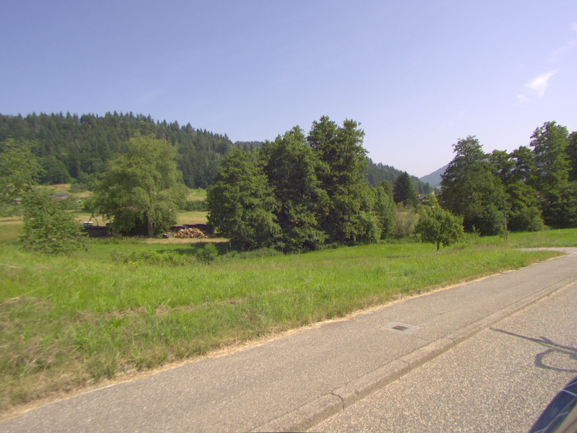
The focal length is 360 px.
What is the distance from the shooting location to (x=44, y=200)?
37.6 metres

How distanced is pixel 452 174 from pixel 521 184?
639 inches

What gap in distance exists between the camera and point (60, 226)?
122 ft

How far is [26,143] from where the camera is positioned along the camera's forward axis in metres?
35.1

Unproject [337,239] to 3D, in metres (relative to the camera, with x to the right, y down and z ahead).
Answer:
(7.57, 3.44, 55.88)

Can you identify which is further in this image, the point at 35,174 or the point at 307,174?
the point at 307,174

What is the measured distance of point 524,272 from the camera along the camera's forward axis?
919cm

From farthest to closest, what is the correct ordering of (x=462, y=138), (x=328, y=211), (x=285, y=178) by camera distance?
(x=462, y=138) → (x=328, y=211) → (x=285, y=178)

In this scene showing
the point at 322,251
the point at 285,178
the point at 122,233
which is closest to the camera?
the point at 322,251

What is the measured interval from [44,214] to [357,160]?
43.5 meters

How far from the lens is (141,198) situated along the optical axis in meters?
67.4

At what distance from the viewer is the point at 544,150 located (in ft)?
256

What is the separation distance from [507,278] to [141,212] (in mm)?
64274

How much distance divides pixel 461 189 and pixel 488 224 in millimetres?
7833

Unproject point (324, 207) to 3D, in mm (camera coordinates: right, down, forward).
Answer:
(5240, -1271, 52068)

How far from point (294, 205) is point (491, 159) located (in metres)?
48.3

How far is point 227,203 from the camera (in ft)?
152

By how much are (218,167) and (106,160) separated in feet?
112

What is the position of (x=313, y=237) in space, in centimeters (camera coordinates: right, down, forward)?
(355, 289, 5087)

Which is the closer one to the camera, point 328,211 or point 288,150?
point 288,150

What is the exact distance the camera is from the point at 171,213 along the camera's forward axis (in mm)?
67756

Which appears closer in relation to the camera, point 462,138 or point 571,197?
point 462,138

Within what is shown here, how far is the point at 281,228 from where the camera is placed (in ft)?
165
